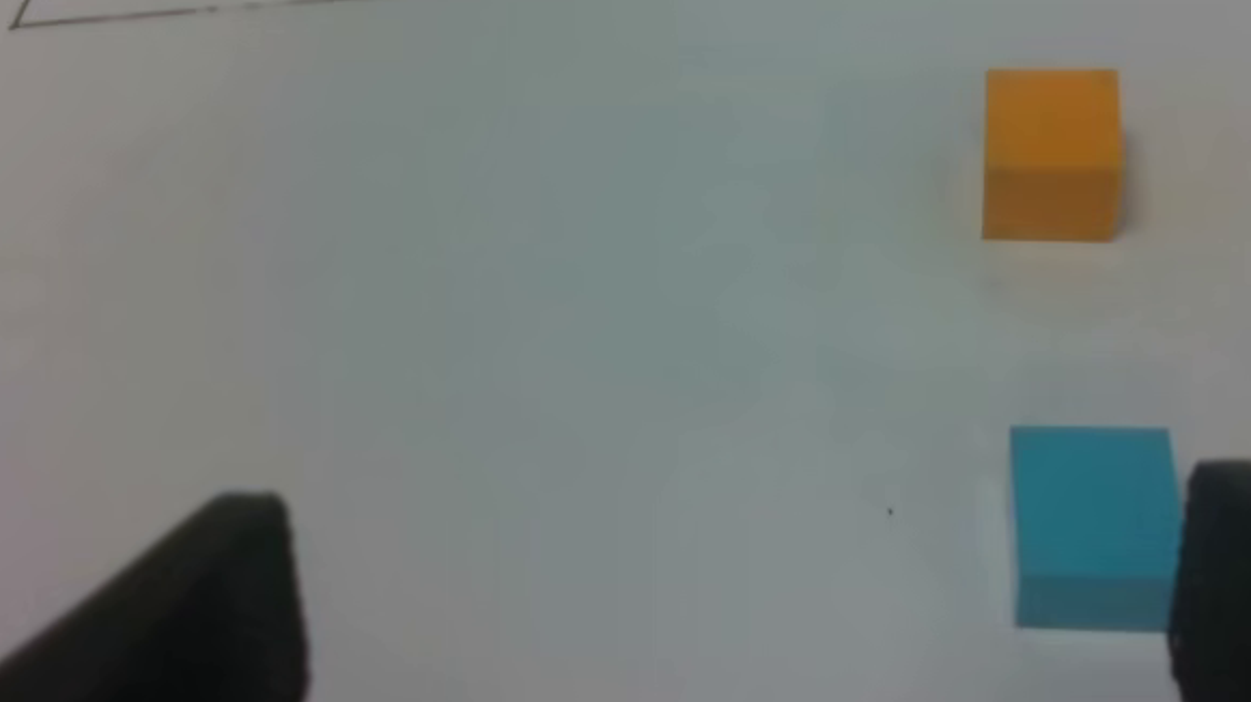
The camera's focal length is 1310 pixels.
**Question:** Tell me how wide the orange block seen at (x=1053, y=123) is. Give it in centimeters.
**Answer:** I'd estimate 3.8 centimeters.

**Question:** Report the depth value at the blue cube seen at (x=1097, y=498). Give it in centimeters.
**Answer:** 31.9 centimeters.

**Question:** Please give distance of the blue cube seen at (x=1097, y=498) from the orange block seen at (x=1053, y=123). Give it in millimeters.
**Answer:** It comes to 114 millimeters.

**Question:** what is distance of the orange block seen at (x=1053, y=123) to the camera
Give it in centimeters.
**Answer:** Estimated at 38.2 centimeters.

